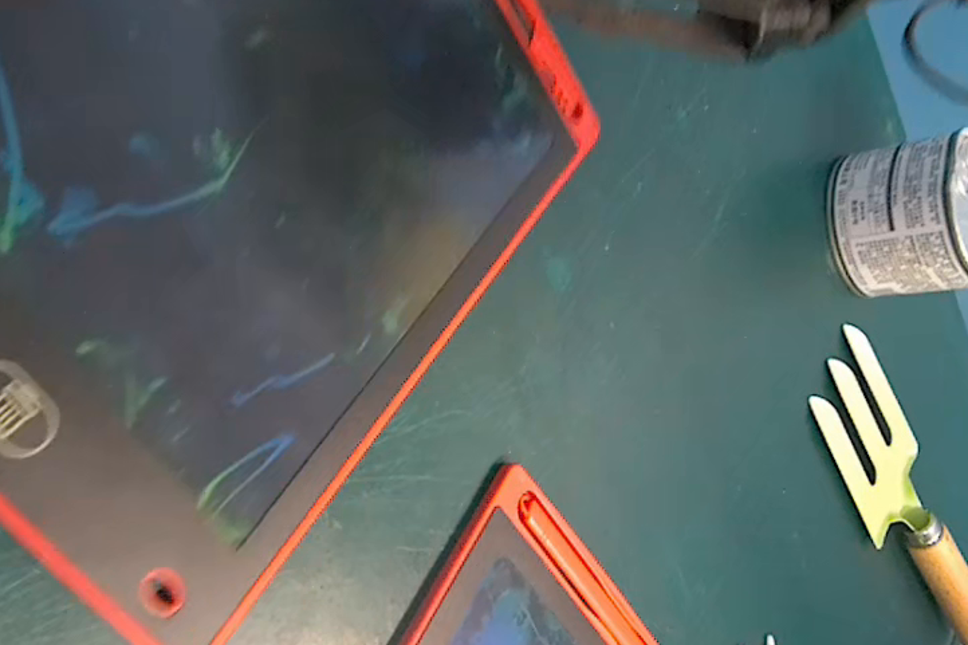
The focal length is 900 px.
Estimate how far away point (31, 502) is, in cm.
18.8
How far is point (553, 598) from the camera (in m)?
0.289
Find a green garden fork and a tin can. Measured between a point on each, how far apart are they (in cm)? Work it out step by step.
Green garden fork: pixel (897, 494), depth ≈ 45.9 cm
Tin can: pixel (915, 209), depth ≈ 41.9 cm
Difference across the image ≈ 13.5 cm
Depth difference = 45.9 − 41.9 = 4.0 cm
Total distance = √(difference across the image² + depth difference²) = √(13.5² + 4.0²) = 14.1 cm
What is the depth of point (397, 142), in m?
0.266
